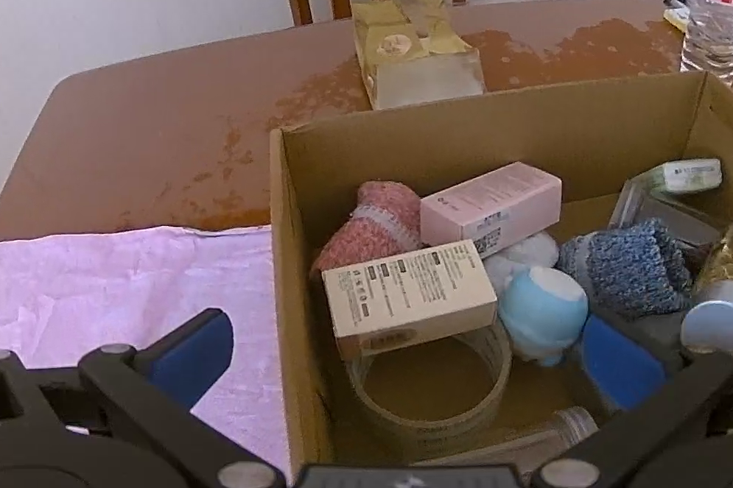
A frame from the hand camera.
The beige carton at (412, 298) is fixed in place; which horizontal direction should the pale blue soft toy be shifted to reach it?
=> left
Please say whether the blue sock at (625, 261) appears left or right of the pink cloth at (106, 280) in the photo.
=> right
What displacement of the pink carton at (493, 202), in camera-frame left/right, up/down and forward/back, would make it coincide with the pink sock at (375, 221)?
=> 0.066 metres left, 0.011 metres down, 0.008 metres forward
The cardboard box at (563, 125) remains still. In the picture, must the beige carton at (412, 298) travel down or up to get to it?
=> up
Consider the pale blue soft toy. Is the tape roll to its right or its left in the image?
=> left
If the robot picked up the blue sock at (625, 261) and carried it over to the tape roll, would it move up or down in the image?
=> down
